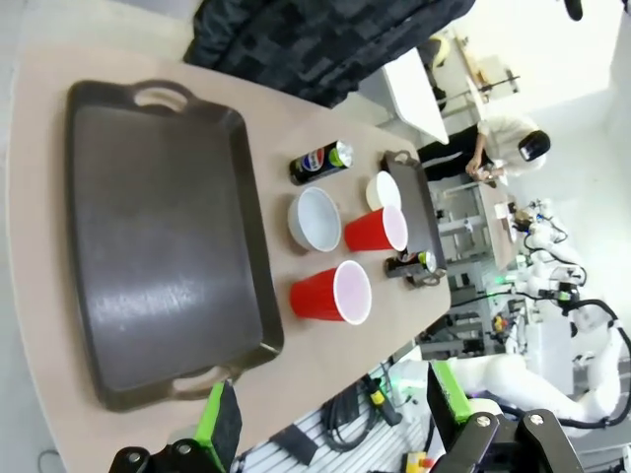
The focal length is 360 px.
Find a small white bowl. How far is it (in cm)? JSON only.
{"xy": [314, 216], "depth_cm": 64.9}
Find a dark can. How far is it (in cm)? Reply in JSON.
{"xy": [331, 158], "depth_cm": 58.1}
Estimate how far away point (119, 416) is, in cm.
32.6
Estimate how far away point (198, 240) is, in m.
0.46
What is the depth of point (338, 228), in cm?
65.2
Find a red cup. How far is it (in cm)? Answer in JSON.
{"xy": [318, 303], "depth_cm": 53.4}
